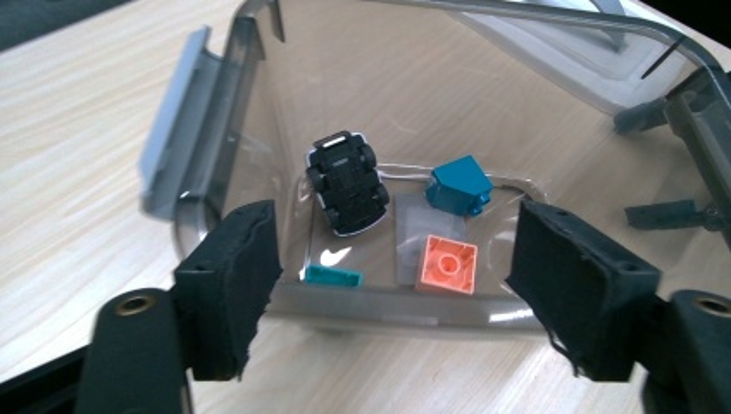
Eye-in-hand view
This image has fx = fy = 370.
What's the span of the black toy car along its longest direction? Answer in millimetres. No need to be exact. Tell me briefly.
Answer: The physical length of the black toy car comes to roughly 65 mm.
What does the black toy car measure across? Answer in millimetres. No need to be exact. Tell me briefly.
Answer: Side to side, the width of the black toy car is about 40 mm.
